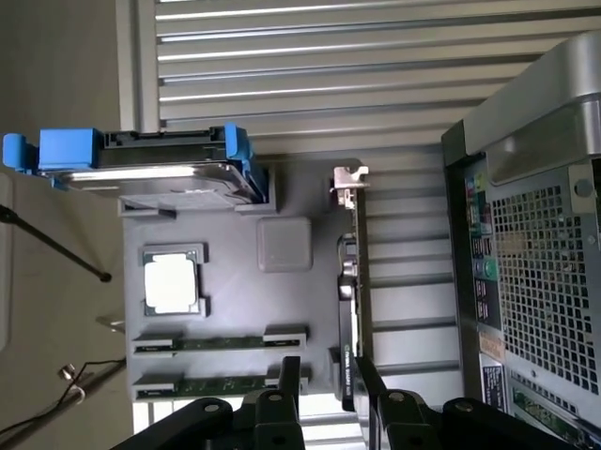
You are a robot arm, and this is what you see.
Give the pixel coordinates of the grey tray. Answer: (236, 310)
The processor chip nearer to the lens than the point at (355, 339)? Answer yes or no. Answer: no
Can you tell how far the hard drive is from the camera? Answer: 0.187 m
